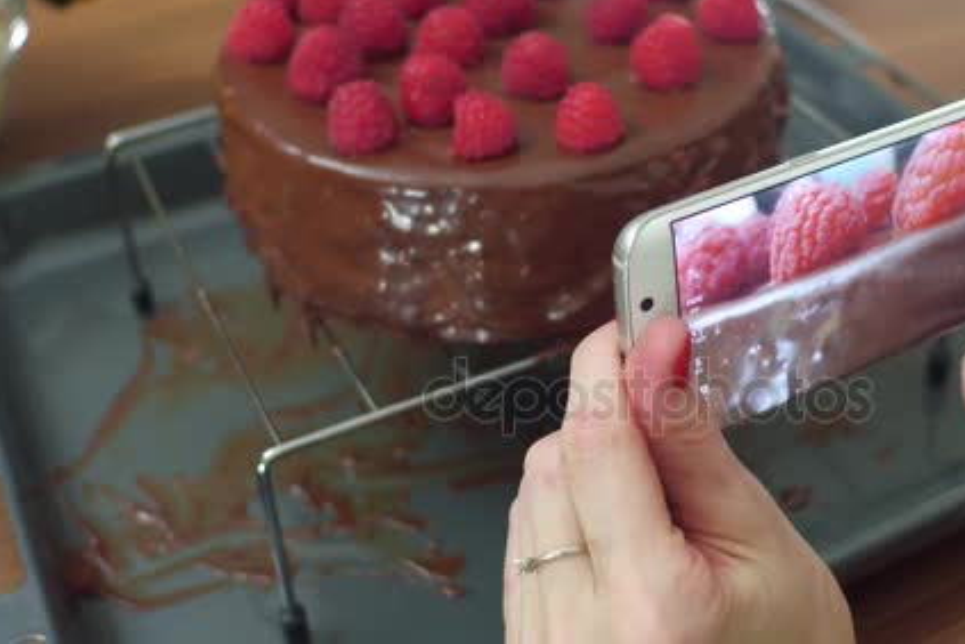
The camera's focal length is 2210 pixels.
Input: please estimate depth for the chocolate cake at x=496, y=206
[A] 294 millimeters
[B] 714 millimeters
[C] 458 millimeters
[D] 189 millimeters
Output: B
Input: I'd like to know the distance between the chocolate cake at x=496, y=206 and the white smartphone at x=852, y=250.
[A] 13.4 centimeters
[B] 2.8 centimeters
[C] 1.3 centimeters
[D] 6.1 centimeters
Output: A
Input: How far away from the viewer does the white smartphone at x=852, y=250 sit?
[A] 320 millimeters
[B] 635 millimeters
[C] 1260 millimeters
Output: B
